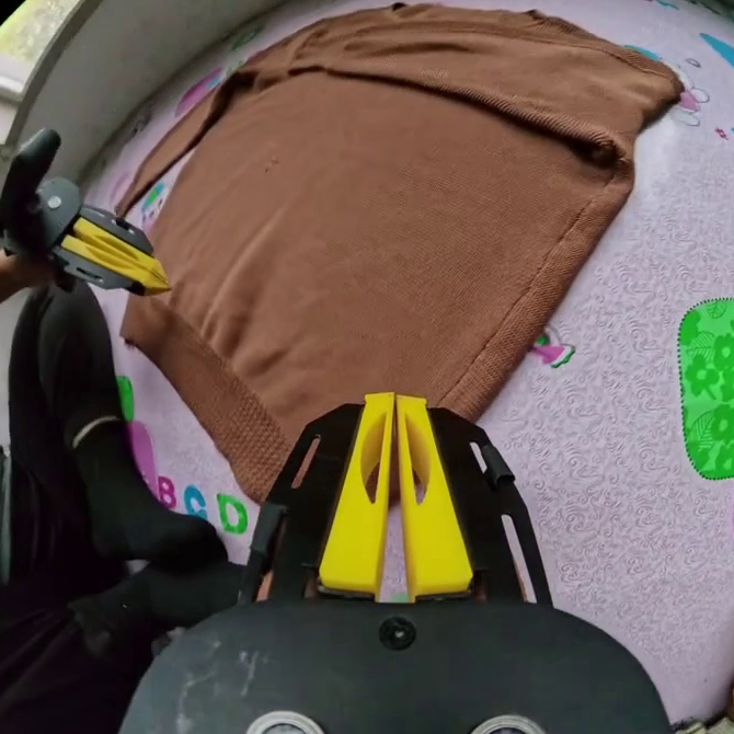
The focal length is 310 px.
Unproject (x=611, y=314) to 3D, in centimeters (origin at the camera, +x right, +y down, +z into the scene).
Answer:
(17.6, -4.2, 17.7)

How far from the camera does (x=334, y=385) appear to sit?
0.799 feet

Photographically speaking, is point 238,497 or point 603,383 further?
point 238,497

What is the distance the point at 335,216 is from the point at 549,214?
0.18 meters

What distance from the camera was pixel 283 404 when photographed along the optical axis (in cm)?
24.9

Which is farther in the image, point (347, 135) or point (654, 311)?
point (347, 135)

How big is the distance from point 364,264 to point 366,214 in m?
0.05

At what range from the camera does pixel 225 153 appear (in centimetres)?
34.8

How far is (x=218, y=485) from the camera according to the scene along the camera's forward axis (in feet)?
0.97

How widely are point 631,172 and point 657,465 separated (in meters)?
0.24

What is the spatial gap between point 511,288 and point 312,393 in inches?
6.78

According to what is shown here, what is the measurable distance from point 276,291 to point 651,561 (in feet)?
1.30

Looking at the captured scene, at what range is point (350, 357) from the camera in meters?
0.24

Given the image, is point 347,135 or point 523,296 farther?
point 347,135

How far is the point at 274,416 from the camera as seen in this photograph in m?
0.25

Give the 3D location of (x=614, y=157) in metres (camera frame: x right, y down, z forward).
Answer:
(0.198, -0.183, 0.169)

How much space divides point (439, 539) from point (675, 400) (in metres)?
0.23

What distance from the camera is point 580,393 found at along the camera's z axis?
0.601 feet

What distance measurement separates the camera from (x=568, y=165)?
0.19 meters

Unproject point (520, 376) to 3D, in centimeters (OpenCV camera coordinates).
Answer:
(10.9, 0.5, 20.1)

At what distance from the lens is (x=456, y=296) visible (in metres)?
0.22
